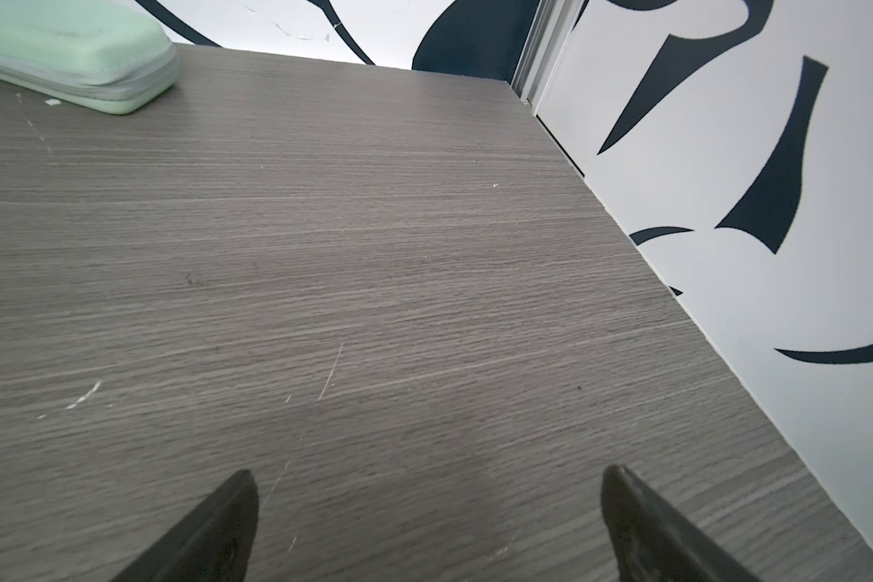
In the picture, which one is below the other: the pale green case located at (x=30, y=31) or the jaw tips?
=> The jaw tips appear below the pale green case located at (x=30, y=31) in the picture.
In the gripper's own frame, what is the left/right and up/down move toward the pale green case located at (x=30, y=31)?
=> In the wrist camera view, aligning the jaws with the pale green case located at (x=30, y=31) takes a move of 0.241 metres to the left and 0.112 metres up.
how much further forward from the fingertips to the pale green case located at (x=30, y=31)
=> The along-axis distance from the fingertips to the pale green case located at (x=30, y=31) works out to 0.191 metres.
